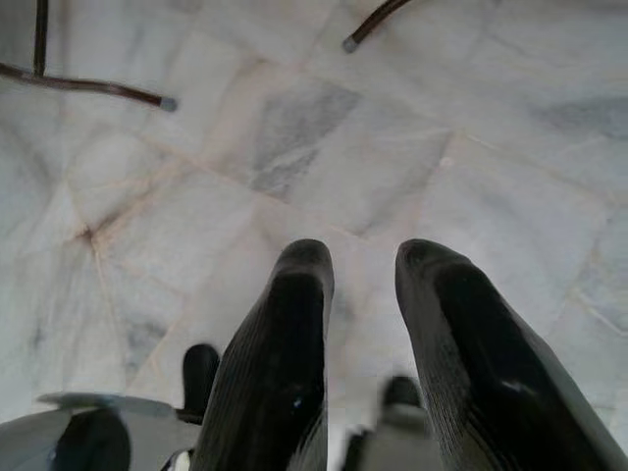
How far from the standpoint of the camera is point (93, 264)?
0.749 m

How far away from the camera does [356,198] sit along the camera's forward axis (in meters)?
0.693

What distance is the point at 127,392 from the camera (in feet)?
2.241

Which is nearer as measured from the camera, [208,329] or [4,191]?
[208,329]

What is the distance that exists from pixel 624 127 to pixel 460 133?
26.4 centimetres

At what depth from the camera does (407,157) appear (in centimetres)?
69.4

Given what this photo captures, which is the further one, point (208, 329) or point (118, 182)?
point (118, 182)

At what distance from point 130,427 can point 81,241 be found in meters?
0.532

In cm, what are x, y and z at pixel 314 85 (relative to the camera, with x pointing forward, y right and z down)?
(75.8, -0.1, -27.7)

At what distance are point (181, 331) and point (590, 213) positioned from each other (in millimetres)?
707

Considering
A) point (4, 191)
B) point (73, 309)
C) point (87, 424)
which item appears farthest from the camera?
point (4, 191)

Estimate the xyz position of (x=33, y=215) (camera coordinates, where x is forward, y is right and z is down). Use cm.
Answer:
(80.2, -57.5, -3.0)

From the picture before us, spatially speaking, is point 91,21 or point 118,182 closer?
point 118,182

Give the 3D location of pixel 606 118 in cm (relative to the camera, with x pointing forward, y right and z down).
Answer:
(66.8, 49.5, -18.9)

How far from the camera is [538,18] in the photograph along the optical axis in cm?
77.7

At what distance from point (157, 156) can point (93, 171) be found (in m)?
0.143

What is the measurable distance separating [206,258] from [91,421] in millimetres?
410

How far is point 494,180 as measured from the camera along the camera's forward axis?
2.171 ft

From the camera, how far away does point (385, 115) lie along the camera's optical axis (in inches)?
28.32

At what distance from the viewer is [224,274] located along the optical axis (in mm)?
701

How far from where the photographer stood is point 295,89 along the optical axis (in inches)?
30.04

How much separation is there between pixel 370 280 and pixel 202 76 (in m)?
0.539

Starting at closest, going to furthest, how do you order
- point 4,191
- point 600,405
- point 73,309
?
point 600,405, point 73,309, point 4,191
